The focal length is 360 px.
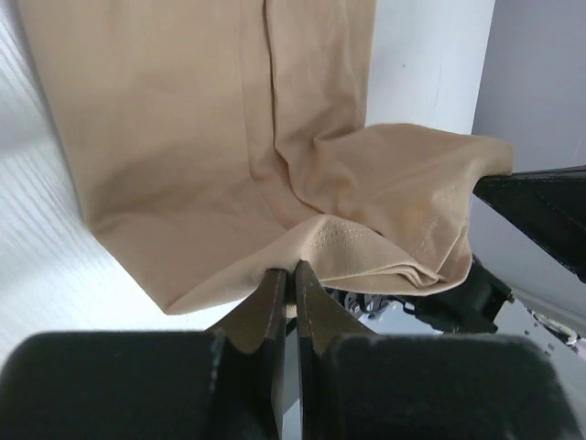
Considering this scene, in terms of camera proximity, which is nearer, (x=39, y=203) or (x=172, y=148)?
(x=39, y=203)

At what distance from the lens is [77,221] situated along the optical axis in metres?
0.193

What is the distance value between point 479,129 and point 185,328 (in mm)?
579

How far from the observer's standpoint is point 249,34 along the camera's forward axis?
22.5 centimetres

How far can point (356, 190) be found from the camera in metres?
0.273

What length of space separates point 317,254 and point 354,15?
0.219 meters

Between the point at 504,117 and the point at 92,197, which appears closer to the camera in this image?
the point at 92,197

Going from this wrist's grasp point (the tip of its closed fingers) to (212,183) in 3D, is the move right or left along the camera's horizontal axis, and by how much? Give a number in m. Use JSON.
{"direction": "left", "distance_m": 0.054}

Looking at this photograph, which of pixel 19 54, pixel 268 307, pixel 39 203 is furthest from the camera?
pixel 39 203

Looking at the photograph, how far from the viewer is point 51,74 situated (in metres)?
0.158

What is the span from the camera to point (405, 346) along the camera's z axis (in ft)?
0.109

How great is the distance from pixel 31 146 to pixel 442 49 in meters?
0.415

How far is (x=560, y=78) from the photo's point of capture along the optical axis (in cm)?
50.0

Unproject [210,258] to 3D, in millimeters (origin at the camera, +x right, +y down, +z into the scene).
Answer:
(-50, 19, 209)

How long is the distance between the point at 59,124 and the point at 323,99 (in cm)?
19.4

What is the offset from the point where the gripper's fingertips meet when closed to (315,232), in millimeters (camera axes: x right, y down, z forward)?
(10, -14, 2)

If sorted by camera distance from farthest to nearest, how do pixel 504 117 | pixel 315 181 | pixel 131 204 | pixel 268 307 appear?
pixel 504 117, pixel 315 181, pixel 131 204, pixel 268 307

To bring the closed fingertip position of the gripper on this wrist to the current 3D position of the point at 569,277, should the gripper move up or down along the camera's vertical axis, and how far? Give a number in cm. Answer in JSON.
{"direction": "down", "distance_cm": 7.1}

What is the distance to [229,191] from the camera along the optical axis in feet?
0.826

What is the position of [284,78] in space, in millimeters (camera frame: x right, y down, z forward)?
(-8, -105, 255)

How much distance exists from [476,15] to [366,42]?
0.774 feet

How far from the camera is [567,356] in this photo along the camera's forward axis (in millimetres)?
377

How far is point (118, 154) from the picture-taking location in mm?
193

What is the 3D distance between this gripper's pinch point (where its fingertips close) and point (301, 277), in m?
0.031

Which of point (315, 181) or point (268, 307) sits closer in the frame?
point (268, 307)

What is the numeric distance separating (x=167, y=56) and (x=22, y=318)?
16.1 centimetres

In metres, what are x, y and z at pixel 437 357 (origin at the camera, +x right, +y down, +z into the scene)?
(0.013, 0.012, 0.033)
